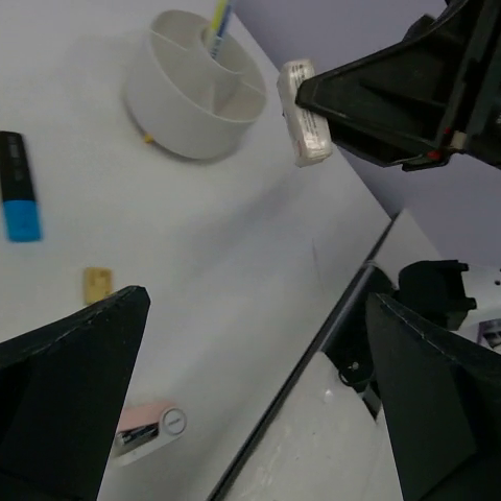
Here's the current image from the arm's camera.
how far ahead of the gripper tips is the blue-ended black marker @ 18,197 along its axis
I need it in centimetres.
About 17.3 cm.

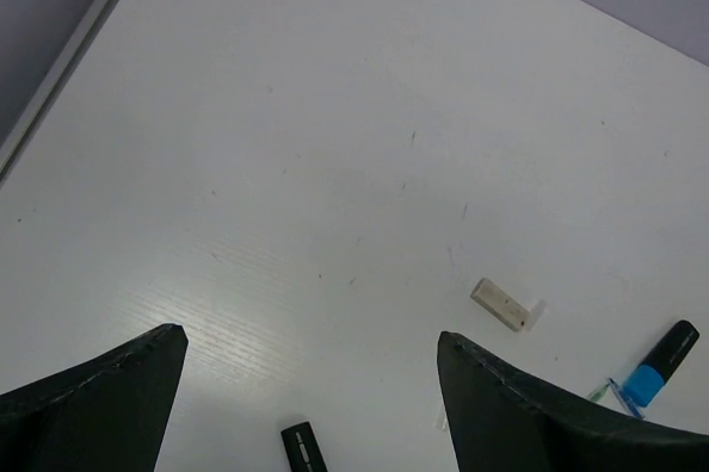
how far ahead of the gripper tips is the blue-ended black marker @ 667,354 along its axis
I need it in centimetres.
About 15.1 cm.

